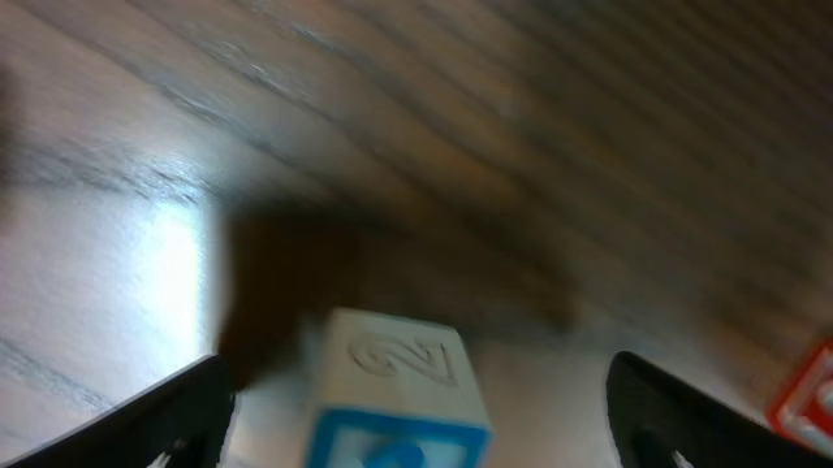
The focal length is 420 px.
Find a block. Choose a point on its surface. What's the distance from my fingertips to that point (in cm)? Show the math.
Where the fingertips would meet: pixel (411, 387), depth ~ 9.5 cm
Block: pixel (400, 411), depth ~ 6.8 cm
Forward = object depth - fingertip depth = 6.8 - 9.5 = -2.7 cm
Right of the fingertips ~ -0.2 cm
Down from the fingertips ~ -0.6 cm
Total distance = sqrt(forward**2 + right**2 + down**2) = sqrt((-2.7)**2 + (-0.2)**2 + (-0.6)**2) = 2.8 cm
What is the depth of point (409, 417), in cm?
6.8
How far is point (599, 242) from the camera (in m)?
0.095
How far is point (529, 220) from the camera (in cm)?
9.2
